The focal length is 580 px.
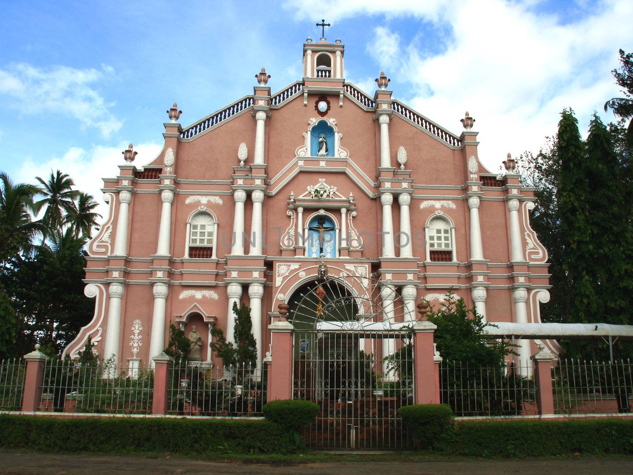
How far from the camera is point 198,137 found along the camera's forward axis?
2296 centimetres

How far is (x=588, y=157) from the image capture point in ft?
59.0

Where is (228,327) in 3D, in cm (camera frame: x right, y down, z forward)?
(-305, 312, 2030)

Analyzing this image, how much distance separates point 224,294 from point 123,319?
3654 mm

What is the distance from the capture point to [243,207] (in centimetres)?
2158

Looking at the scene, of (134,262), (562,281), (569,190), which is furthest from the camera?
(562,281)

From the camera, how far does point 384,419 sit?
12110mm

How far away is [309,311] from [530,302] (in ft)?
27.1

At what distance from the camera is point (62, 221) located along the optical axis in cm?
3423

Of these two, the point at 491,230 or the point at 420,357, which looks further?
the point at 491,230

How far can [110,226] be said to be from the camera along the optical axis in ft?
71.6

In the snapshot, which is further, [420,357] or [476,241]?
[476,241]

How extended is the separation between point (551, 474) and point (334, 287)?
488 inches

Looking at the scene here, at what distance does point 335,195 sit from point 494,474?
548 inches

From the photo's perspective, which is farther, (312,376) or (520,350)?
(520,350)

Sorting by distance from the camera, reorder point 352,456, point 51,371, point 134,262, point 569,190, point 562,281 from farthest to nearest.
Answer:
point 562,281 > point 134,262 > point 569,190 > point 51,371 > point 352,456

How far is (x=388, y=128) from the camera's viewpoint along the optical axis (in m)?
23.0

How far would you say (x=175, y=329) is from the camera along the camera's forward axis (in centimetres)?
1818

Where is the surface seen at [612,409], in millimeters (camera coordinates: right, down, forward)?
(7618, 4426, 14901)

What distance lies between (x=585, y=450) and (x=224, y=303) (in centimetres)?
1319

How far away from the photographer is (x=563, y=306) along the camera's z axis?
30560mm

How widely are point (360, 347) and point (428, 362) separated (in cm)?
772

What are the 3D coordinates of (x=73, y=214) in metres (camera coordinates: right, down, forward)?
(-14.15, -1.35, 34.13)
